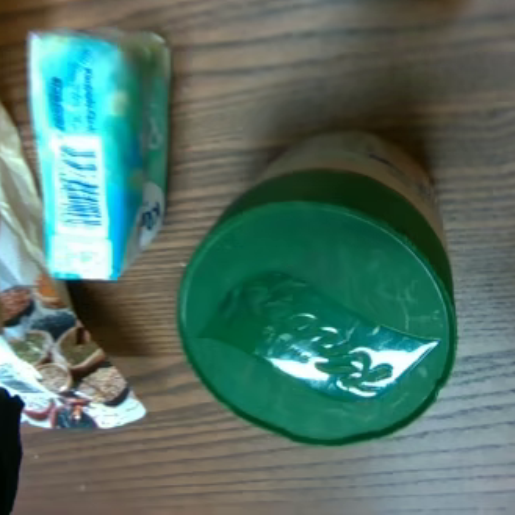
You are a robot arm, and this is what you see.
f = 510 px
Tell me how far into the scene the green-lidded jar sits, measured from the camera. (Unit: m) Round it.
approximately 0.11 meters
